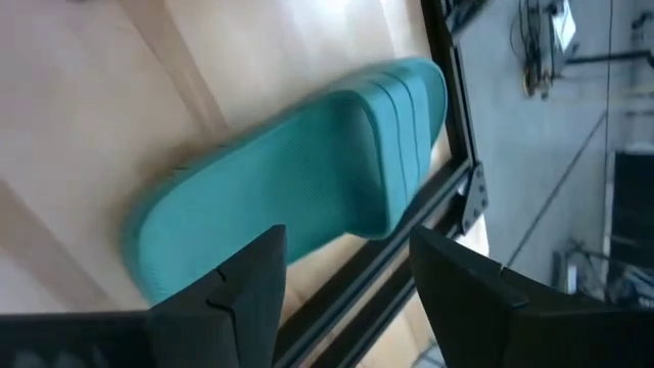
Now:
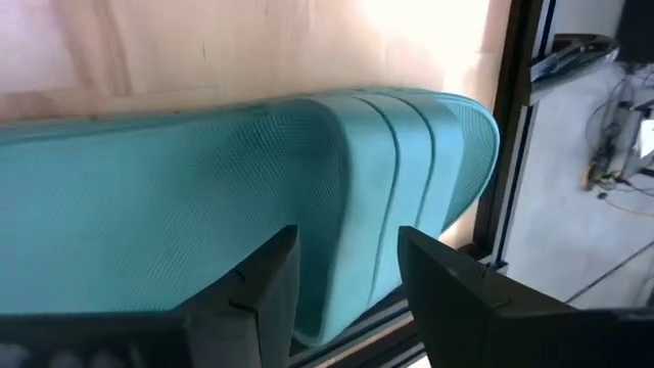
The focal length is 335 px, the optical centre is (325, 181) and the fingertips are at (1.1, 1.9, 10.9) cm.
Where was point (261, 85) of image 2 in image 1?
[292, 91]
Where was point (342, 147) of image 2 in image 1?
[369, 112]
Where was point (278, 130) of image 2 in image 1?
[322, 116]
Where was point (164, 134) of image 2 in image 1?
[264, 141]
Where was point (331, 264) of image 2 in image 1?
[385, 188]
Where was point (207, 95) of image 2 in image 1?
[265, 108]
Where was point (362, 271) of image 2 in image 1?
[398, 183]
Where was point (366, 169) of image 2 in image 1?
[383, 122]
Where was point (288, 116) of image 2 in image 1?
[326, 105]
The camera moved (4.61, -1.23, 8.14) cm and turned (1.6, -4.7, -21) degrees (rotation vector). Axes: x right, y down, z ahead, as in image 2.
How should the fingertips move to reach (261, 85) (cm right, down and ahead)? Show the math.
Match in image 1: (292, 91)
Lens distortion: small
With the camera's turn undone = (292, 91) rotated by (-1.6, 4.7, 21) degrees = (352, 100)
Shift in x = 352 - 261 = 91 px
Pixels from centre = 352 - 325 = 27 px
Depth = (focal length × move right - pixels from centre × move ahead) / shift = (335 × 4.61 - 27 × 8.14) / 91 = (1544.35 - 219.78) / 91 = 1324.57 / 91 = 14.6 cm
Right of the camera = (x - centre x) × depth / focal length = (261 - 325) × 14.6 / 335 = -2.8 cm
Down from the camera = (y - centre y) × depth / focal length = (85 - 181) × 14.6 / 335 = -4.2 cm
From the fingertips = (right, down, depth) - fingertips = (-2.8, -4.2, 14.6) - (1.1, 1.9, 10.9) = (-3.9, -6.1, 3.7) cm
If I closed now, would that point be between the fingertips? no
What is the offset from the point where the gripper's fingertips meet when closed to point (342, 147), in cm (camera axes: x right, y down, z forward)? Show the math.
Match in image 1: (369, 112)
Lens distortion: small
With the camera's turn undone = (369, 112) rotated by (-1.6, 4.7, 21) degrees = (417, 146)
Shift in x = 417 - 342 = 75 px
Pixels from centre = 417 - 325 = 92 px
Depth = (focal length × move right - pixels from centre × move ahead) / shift = (335 × 4.61 - 92 × 8.14) / 75 = (1544.35 - 748.88) / 75 = 795.47 / 75 = 10.6 cm
Right of the camera = (x - centre x) × depth / focal length = (342 - 325) × 10.6 / 335 = 0.5 cm
Down from the camera = (y - centre y) × depth / focal length = (147 - 181) × 10.6 / 335 = -1.1 cm
From the fingertips = (right, down, depth) - fingertips = (0.5, -1.1, 10.6) - (1.1, 1.9, 10.9) = (-0.6, -3.0, -0.3) cm
If I closed now, would that point be between the fingertips? no
